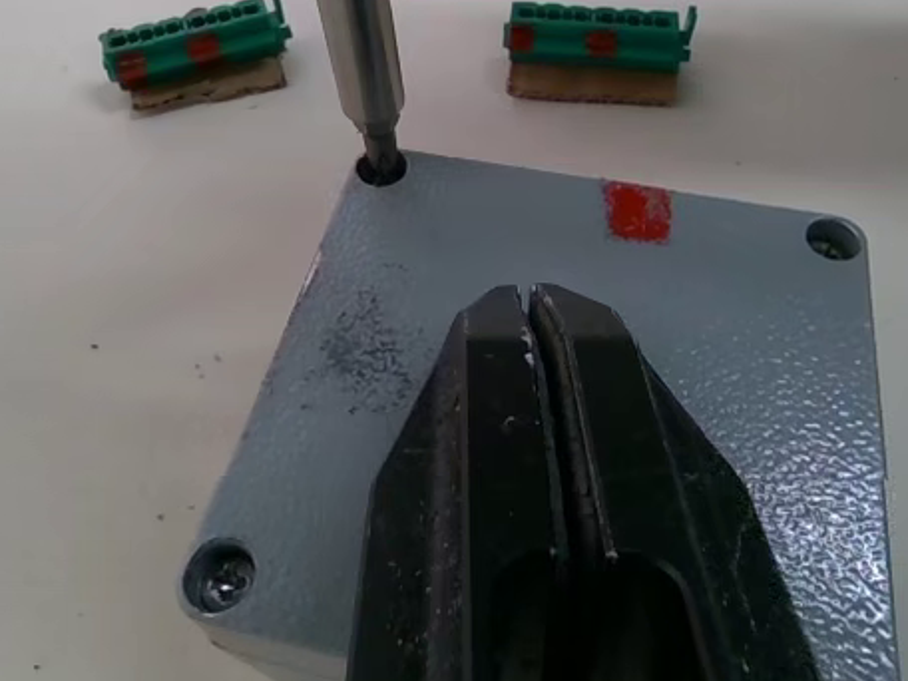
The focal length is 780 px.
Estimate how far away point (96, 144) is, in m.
0.199
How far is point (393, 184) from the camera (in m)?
0.116
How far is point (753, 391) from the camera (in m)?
0.095
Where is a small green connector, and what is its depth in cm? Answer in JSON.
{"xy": [178, 48], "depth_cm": 20.2}
